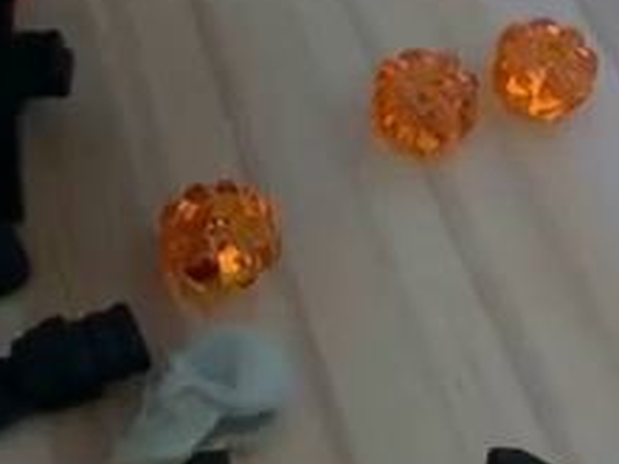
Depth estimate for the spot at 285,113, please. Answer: 20.2 cm
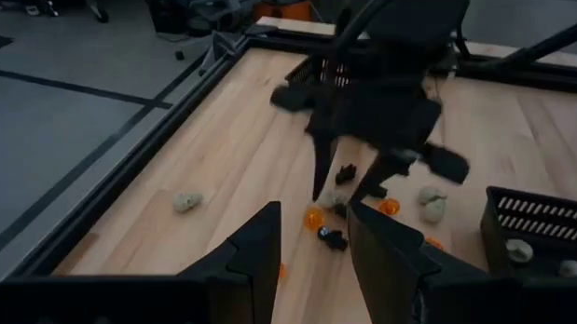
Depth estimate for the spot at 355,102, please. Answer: 21.3 cm
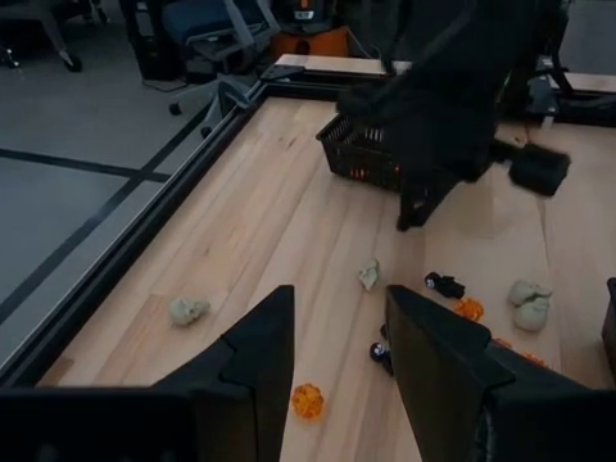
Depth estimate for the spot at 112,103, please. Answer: 263.7 cm
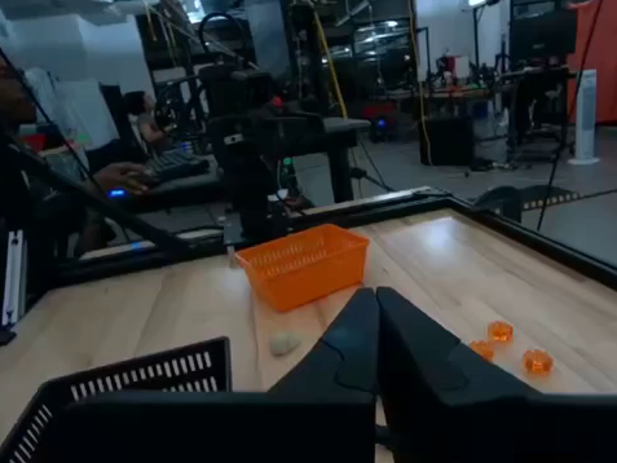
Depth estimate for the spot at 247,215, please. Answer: 74.6 cm
